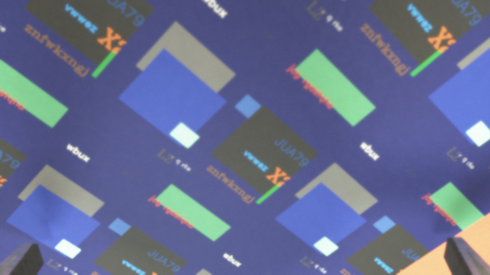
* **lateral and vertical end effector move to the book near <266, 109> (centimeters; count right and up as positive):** (+1, +4)
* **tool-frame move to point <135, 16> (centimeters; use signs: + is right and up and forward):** (-2, +6, +1)
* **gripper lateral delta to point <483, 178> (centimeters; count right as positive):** +6
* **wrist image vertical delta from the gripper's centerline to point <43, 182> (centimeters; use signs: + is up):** +2
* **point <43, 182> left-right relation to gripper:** left
